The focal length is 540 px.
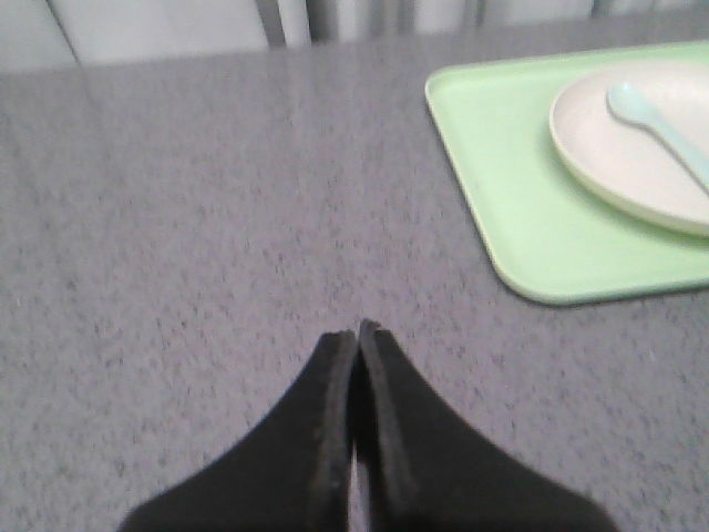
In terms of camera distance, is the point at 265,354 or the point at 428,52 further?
the point at 428,52

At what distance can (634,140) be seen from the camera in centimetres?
42.7

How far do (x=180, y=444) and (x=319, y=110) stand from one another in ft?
1.052

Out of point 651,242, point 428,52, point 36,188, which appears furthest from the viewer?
point 428,52

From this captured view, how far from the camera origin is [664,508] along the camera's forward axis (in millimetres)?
235

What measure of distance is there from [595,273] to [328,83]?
0.313 metres

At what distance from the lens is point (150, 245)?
1.220 feet

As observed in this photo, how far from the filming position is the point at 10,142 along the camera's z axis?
1.558 ft

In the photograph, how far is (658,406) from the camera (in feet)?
0.888

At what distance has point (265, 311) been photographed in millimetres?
324

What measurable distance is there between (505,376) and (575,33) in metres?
0.445

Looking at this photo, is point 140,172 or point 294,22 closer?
point 140,172

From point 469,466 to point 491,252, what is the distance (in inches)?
10.80

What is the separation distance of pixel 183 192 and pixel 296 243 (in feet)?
0.357

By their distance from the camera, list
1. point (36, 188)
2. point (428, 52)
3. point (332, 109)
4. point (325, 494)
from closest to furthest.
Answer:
point (325, 494) < point (36, 188) < point (332, 109) < point (428, 52)

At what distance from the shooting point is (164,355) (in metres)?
0.304

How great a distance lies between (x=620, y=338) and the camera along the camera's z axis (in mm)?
300

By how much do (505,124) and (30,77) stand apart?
1.545 ft

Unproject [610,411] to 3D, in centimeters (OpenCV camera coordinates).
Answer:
(12.6, 8.4, 26.9)

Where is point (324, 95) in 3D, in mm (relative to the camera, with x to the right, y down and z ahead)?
(-30, -137, 512)

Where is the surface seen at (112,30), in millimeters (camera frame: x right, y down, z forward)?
(-243, -211, 548)

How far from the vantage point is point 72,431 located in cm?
27.3

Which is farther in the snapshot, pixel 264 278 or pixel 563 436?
pixel 264 278
